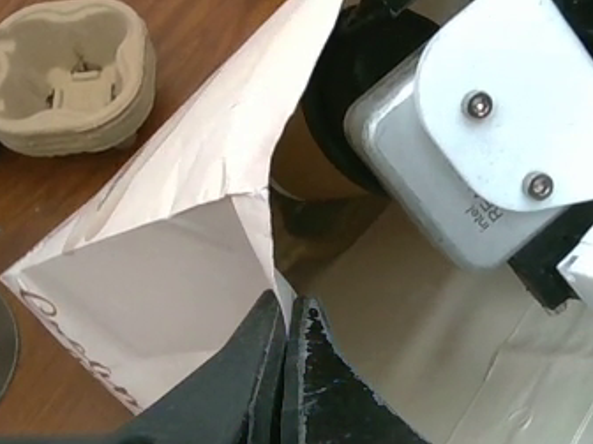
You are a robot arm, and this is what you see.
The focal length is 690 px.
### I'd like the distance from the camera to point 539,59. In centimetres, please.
12.6 centimetres, roughly.

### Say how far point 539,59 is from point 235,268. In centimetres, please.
Estimated: 7.7 centimetres.

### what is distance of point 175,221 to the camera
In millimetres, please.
159 millimetres from the camera.

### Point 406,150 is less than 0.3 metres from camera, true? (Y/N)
Y

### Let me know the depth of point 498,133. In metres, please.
0.127 metres from the camera.

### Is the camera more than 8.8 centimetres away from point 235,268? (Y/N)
Y

